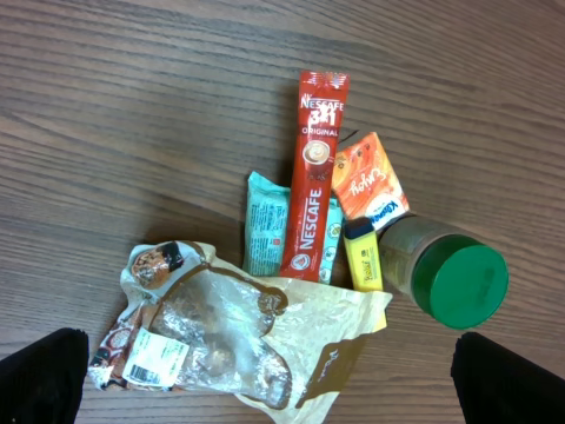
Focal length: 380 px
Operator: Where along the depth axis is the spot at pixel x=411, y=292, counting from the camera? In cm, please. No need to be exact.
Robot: 29 centimetres from the camera.
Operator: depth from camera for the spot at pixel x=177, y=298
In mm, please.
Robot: It's 278 millimetres away.
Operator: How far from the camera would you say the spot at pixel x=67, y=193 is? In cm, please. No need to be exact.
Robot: It's 27 centimetres away.
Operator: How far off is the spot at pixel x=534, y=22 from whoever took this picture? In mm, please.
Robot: Maybe 329 millimetres.
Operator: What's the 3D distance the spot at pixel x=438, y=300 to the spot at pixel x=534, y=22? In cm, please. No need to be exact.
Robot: Estimated: 26 centimetres.
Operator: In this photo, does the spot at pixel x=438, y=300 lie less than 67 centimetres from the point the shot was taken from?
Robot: yes
